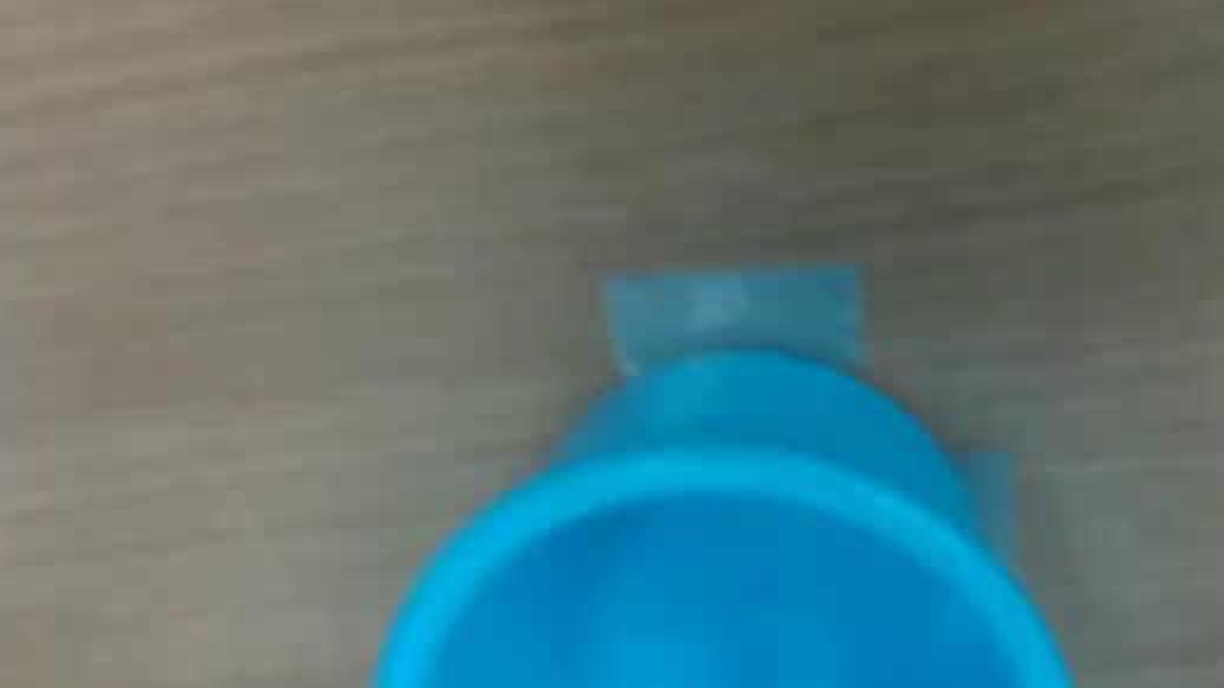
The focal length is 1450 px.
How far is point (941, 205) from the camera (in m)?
0.244
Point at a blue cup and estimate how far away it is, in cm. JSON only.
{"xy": [722, 672], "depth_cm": 27.7}
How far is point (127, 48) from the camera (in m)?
0.244
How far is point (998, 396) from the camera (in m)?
0.257
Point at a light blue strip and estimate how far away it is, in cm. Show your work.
Pixel: (801, 313)
Edges: (608, 324), (861, 315)
Apparent size = sqrt((861 - 608)^2 + (324 - 315)^2) = 253 px
Real size: about 4.4 cm
Depth = focal length * real size / apparent size = 1450 * 4.4 / 253 = 25.2 cm
